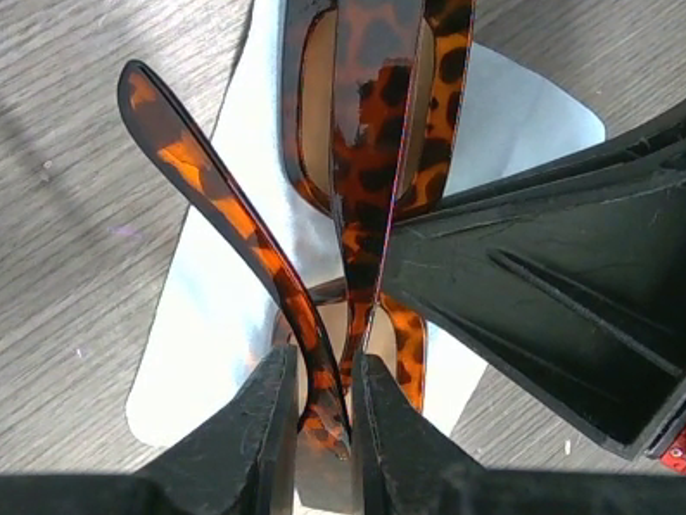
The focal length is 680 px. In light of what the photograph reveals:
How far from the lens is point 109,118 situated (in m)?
0.155

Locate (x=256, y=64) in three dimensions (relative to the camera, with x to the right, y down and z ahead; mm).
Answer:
(-21, -47, 167)

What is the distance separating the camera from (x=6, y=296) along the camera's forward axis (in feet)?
0.516

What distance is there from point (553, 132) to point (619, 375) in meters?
0.094

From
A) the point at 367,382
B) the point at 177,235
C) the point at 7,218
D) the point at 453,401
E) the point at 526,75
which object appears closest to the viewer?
the point at 367,382

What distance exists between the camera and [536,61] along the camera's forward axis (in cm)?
20.9

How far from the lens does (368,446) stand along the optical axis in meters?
0.090

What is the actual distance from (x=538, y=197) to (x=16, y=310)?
0.125 m

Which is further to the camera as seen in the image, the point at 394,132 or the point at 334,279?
the point at 334,279

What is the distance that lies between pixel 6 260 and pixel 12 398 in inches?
1.47

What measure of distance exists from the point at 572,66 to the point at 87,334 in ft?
0.542

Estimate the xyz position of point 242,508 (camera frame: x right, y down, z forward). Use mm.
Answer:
(-9, 23, 61)

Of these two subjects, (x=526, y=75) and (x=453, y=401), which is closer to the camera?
(x=526, y=75)

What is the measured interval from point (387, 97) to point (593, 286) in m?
0.063

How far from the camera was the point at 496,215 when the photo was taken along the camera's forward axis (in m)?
0.156

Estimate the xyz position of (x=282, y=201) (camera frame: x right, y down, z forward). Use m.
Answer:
(-0.016, -0.015, 0.183)

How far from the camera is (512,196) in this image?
0.159 m

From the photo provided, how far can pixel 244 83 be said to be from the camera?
167mm

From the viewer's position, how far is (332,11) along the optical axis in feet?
0.530

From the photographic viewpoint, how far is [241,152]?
17.3 cm

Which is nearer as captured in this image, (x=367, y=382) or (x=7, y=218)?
(x=367, y=382)

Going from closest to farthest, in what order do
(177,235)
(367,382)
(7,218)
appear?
(367,382) < (7,218) < (177,235)

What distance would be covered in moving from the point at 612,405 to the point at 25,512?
5.89 inches
